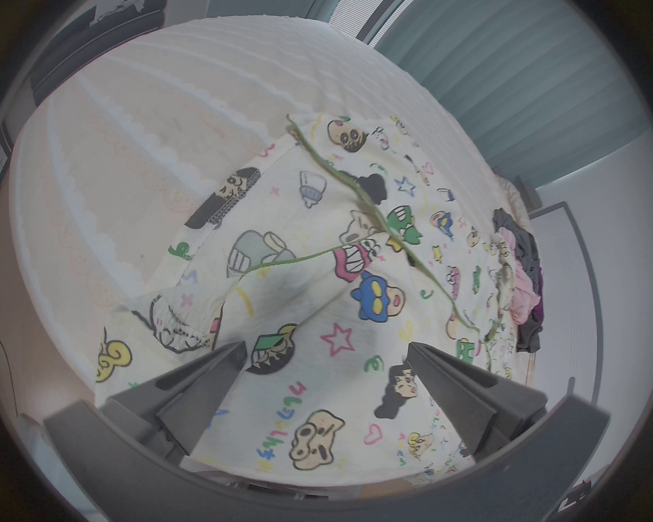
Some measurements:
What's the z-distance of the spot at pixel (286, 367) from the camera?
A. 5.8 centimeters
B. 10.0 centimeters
B
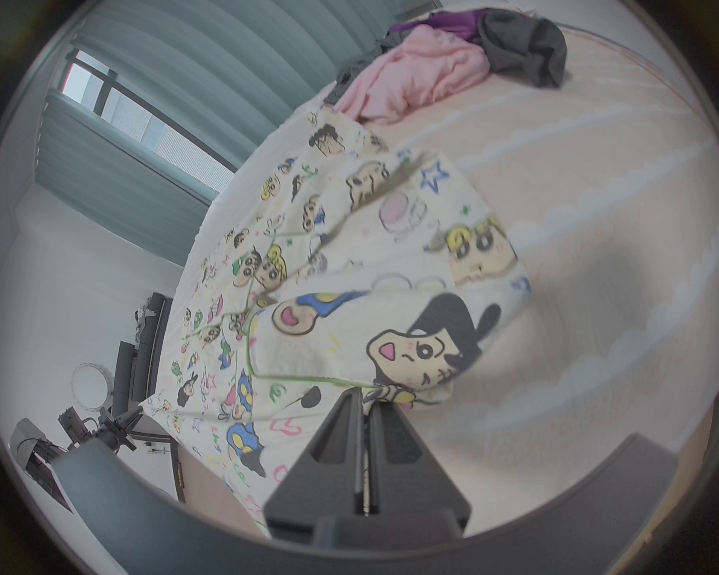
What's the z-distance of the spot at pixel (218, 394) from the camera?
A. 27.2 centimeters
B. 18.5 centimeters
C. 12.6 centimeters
B
